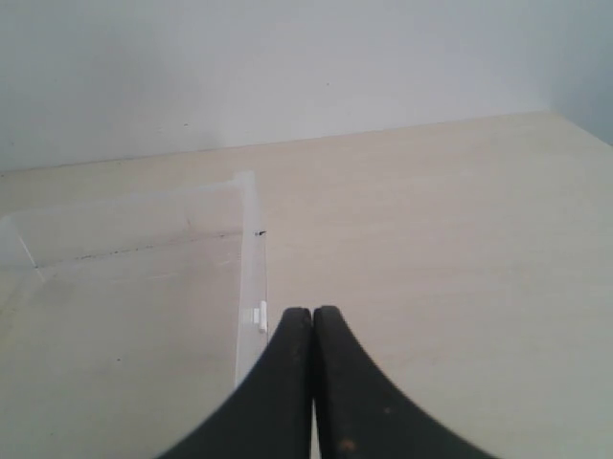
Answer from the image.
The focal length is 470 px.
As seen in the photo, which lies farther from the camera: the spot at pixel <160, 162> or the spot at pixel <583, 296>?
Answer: The spot at pixel <160, 162>
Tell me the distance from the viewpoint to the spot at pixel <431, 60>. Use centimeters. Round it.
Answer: Approximately 66 centimetres
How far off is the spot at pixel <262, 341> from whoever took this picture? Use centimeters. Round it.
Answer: Approximately 35 centimetres
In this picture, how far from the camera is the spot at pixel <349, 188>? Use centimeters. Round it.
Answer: Approximately 57 centimetres
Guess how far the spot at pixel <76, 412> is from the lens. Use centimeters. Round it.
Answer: Approximately 33 centimetres
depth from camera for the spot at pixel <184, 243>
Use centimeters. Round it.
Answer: Approximately 49 centimetres
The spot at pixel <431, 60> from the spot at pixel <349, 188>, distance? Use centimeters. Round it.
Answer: Approximately 24 centimetres
